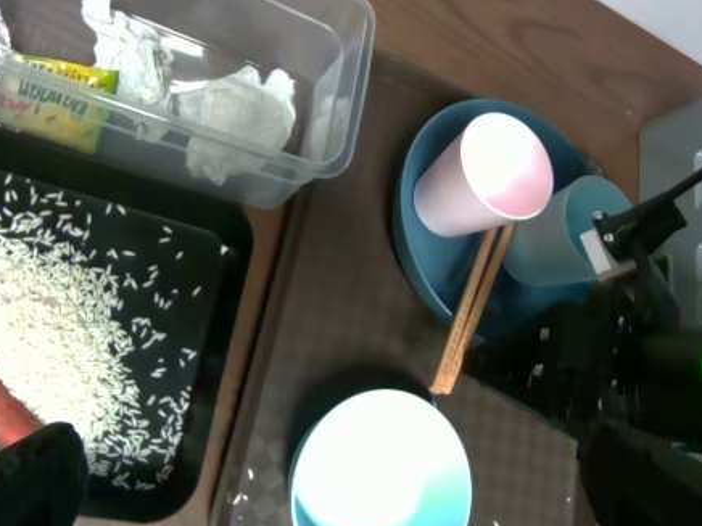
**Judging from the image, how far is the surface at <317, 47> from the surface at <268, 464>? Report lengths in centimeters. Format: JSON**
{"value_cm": 28.5}

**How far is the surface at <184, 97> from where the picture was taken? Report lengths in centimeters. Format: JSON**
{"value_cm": 33.8}

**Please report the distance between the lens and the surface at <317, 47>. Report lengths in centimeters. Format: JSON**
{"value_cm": 36.7}

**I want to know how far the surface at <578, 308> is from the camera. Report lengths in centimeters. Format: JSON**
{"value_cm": 26.8}

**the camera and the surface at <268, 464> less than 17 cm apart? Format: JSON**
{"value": false}

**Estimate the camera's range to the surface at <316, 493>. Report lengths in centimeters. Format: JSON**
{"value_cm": 33.6}

